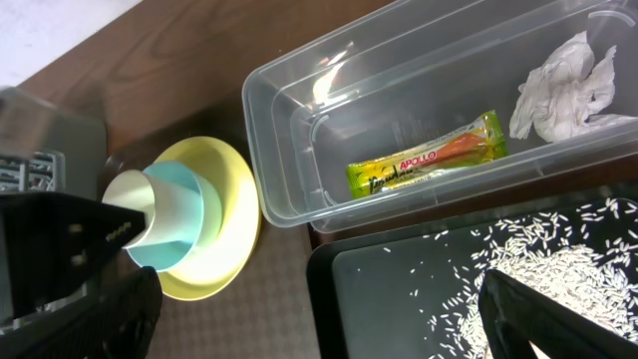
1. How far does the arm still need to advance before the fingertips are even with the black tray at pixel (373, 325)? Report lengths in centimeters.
13.9 centimeters
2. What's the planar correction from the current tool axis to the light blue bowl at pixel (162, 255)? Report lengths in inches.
Left: 6.6 inches, then down: 5.9 inches
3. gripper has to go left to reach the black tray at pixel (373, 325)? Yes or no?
No
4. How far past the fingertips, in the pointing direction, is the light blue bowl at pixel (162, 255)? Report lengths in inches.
8.3 inches
